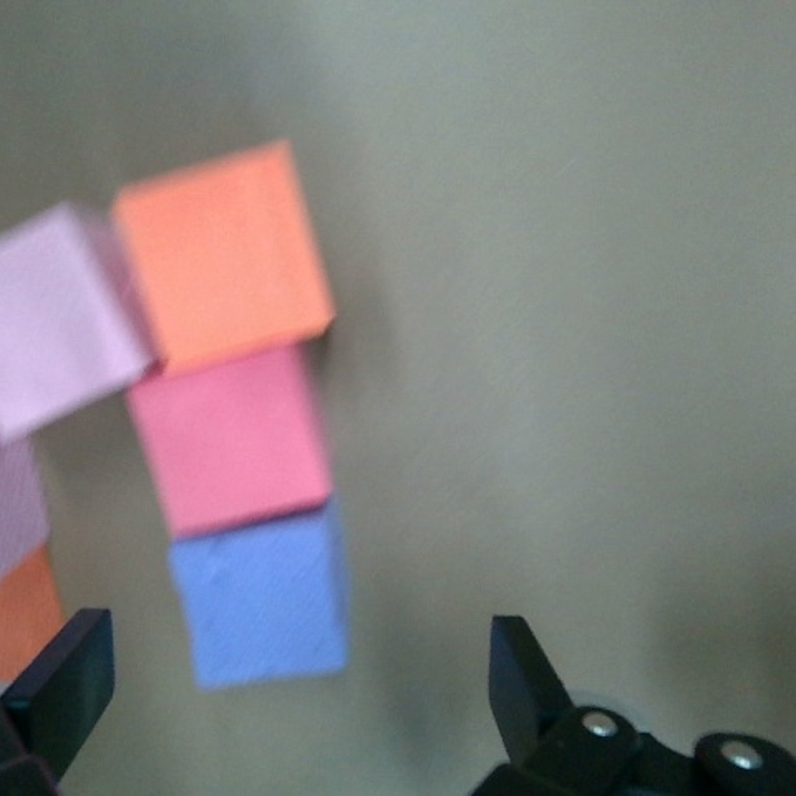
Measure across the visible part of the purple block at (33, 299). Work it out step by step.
Physical size ≈ 6.2 cm
Opposite edges: (1, 236), (85, 403)
Apparent size = √((85 - 1)² + (403 - 236)²) = 187 px
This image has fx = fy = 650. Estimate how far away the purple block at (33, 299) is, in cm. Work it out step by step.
Depth = focal length · physical size / apparent size = 650 · 6.2 / 187 = 21.6 cm
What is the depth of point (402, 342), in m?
0.280
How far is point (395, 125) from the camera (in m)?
0.263
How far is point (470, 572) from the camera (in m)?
0.302
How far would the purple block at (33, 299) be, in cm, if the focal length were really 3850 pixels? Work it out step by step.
Depth = focal length · physical size / apparent size = 3850 · 6.2 / 187 = 127.6 cm
